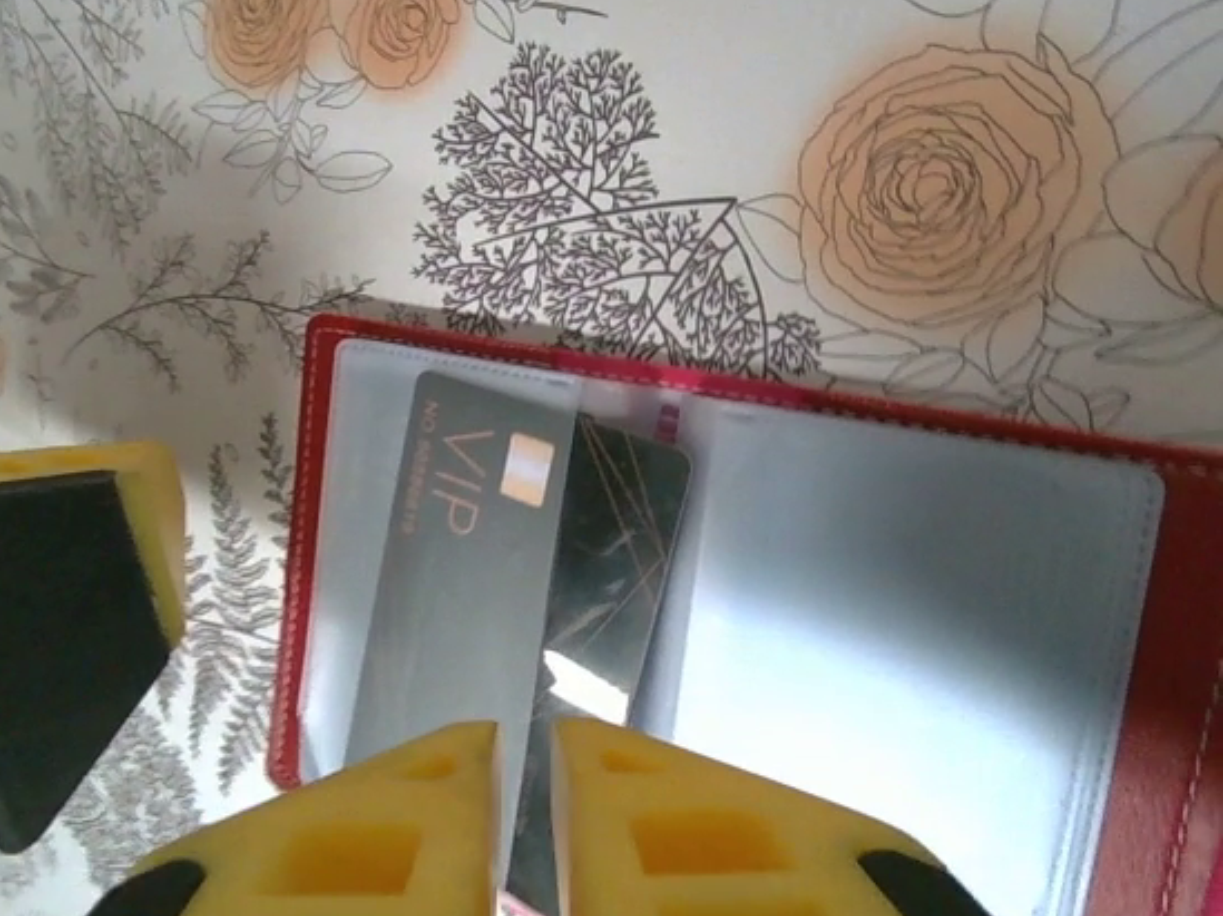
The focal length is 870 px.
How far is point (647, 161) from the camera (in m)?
0.144
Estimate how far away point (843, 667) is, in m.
0.130
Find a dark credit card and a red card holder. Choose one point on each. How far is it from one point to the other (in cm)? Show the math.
Dark credit card: pixel (627, 484), depth ≈ 13.9 cm
Red card holder: pixel (1146, 912), depth ≈ 11.1 cm
Difference across the image ≈ 8.3 cm
Depth difference = 13.9 − 11.1 = 2.8 cm
Straight-line distance = √(difference across the image² + depth difference²) = √(8.3² + 2.8²) = 8.8 cm
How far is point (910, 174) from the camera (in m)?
0.123
